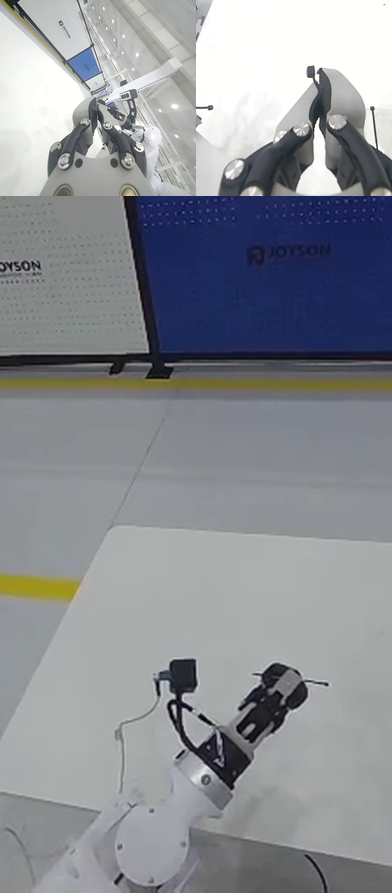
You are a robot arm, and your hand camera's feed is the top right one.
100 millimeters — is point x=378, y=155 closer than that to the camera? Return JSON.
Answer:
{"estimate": true}
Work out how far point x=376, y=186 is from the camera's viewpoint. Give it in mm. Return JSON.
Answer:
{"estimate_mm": 60}
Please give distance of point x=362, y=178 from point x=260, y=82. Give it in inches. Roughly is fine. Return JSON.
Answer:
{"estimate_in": 14}
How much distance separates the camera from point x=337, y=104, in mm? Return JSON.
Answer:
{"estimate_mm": 94}
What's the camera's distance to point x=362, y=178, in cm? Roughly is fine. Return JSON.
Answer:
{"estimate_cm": 7}
